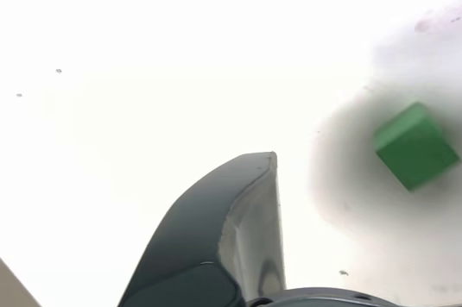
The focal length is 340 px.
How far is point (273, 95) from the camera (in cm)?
26.8
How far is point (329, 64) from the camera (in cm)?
24.9
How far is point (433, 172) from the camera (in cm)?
22.9
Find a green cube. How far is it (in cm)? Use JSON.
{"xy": [411, 145], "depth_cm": 22.4}
